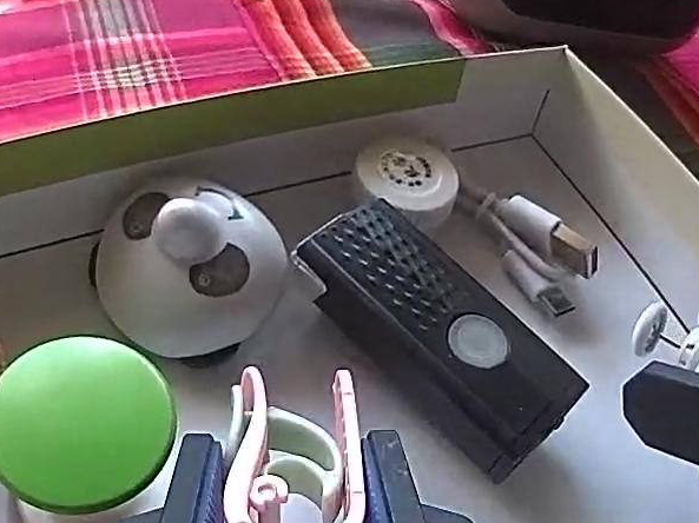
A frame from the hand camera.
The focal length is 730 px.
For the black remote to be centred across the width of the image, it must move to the left.
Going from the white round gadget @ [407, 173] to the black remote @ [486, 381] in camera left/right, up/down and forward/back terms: 0.9 centimetres right, 4.5 centimetres down and 4.1 centimetres back.
